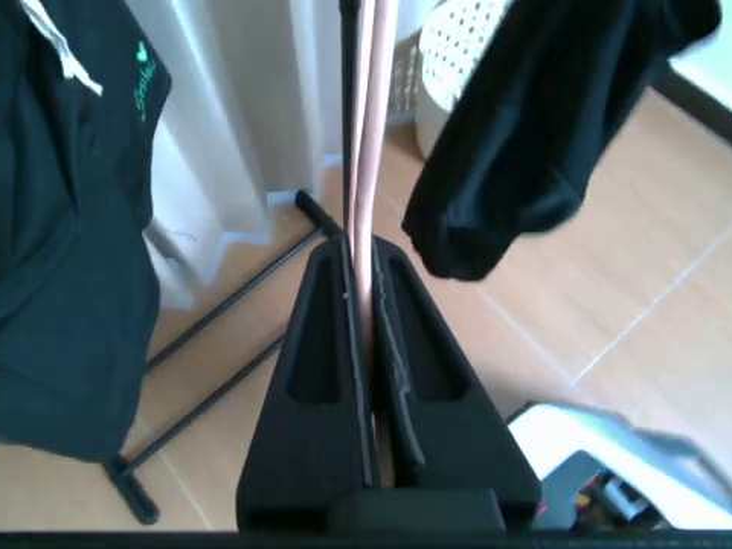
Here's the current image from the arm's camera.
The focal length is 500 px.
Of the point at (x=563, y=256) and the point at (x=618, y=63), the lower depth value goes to the point at (x=618, y=63).
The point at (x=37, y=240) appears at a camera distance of 0.4 metres.
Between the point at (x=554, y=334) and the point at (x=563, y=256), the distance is 0.2 metres.
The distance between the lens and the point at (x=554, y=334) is 1.3 metres.
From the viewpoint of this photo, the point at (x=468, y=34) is 1.3 metres away.
